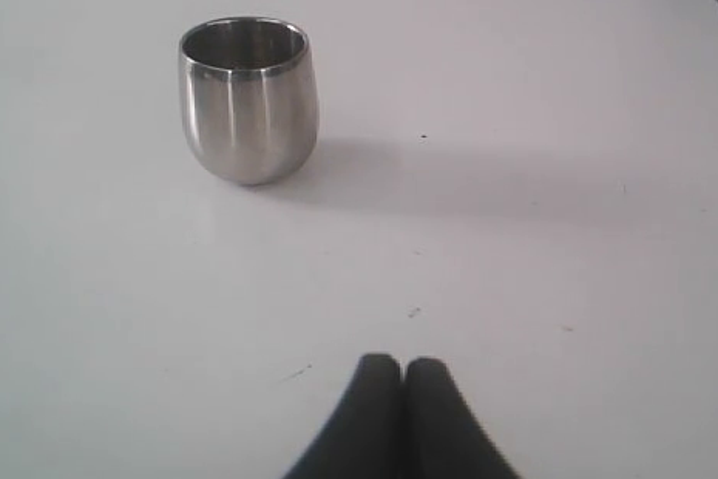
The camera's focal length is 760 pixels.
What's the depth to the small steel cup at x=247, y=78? 39cm
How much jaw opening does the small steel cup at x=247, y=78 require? 7cm
